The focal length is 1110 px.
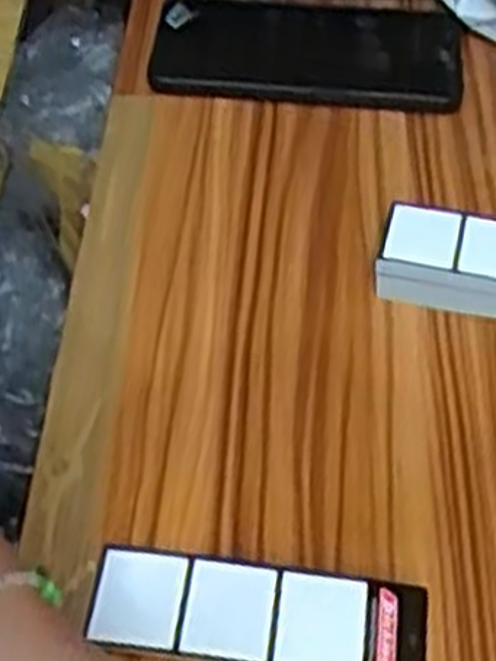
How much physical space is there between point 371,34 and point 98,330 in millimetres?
243

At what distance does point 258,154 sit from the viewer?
576 millimetres

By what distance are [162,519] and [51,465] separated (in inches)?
2.04

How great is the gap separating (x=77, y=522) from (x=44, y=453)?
0.038m

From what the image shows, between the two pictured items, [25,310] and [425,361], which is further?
[25,310]

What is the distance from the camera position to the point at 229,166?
56.9cm

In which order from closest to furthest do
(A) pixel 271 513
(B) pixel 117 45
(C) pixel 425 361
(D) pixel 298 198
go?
(A) pixel 271 513, (C) pixel 425 361, (D) pixel 298 198, (B) pixel 117 45

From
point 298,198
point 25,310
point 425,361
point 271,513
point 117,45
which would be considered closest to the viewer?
point 271,513

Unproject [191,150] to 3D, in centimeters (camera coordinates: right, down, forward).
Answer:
(-3.0, -9.4, 57.5)

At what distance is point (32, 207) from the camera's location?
2.155ft

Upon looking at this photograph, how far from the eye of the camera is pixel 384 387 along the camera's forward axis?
495 millimetres

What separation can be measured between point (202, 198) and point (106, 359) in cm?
10.3

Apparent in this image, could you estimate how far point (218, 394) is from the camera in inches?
19.46

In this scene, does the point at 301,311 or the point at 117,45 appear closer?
the point at 301,311

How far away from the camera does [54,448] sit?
0.472 meters

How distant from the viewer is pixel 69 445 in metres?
0.472

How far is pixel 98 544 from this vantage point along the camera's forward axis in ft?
1.435

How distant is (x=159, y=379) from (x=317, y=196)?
13.0cm

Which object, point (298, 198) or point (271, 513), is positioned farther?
point (298, 198)

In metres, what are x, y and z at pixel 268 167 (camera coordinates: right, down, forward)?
(0.010, -0.083, 0.565)

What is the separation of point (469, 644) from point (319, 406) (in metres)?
0.119

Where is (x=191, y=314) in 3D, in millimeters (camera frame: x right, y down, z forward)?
(-26, -8, 521)

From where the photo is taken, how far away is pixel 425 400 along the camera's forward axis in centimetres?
48.6
